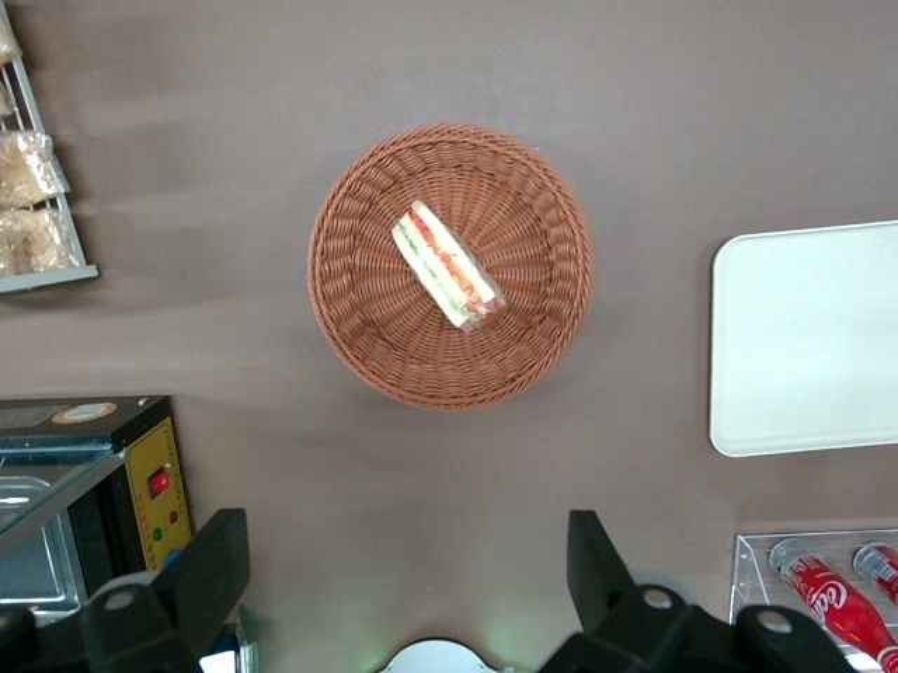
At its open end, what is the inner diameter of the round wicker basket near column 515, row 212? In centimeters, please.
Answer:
roughly 27.4 cm
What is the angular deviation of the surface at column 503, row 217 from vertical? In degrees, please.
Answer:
roughly 87 degrees
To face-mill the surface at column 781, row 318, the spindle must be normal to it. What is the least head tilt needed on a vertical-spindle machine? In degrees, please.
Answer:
roughly 1 degree
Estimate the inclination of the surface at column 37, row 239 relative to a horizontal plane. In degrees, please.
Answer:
roughly 10 degrees
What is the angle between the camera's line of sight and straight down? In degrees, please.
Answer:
roughly 13 degrees
